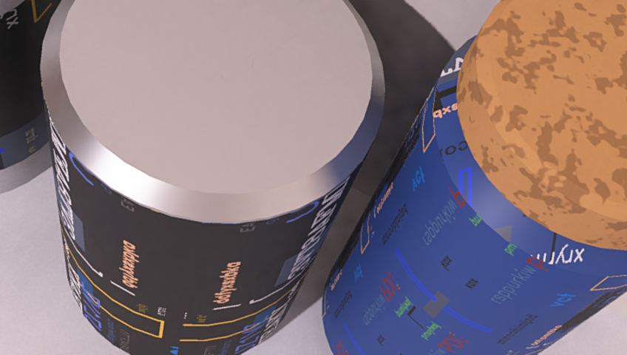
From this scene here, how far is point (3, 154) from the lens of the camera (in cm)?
25.8

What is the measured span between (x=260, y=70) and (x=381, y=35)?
0.201ft

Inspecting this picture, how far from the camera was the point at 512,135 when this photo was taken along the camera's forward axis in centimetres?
15.4

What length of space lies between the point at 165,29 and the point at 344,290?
9.7 centimetres

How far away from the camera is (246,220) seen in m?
0.171

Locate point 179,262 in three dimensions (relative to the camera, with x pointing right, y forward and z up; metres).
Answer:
(-0.029, 0.189, -0.019)

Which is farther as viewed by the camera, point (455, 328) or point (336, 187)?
point (455, 328)

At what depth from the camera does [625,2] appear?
0.573ft

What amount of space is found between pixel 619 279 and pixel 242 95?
3.31 inches

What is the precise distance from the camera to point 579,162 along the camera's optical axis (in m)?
0.153

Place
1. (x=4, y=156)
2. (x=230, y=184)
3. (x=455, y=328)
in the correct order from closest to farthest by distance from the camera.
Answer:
(x=230, y=184), (x=455, y=328), (x=4, y=156)

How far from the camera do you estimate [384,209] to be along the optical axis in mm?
208

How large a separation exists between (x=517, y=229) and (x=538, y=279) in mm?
13

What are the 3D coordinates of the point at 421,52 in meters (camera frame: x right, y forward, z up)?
(0.029, 0.234, 0.034)

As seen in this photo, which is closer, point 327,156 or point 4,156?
point 327,156

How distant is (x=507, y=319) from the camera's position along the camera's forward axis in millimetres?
191

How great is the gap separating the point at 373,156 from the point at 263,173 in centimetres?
11.4

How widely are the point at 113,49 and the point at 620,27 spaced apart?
0.336 ft

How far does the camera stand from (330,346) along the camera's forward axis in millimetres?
267

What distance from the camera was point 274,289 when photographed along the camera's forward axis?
0.718ft

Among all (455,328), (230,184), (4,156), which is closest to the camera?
(230,184)

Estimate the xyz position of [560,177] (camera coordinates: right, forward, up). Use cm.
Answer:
(4.3, 15.1, 0.0)
